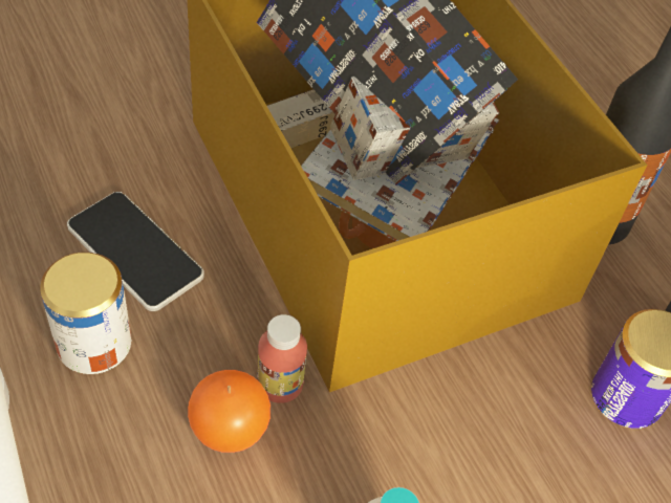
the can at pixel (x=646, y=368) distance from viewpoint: 90.0 cm
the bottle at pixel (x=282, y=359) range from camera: 90.9 cm
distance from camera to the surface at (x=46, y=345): 98.5 cm
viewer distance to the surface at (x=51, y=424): 93.4 cm
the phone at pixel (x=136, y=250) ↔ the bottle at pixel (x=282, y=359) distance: 24.2 cm
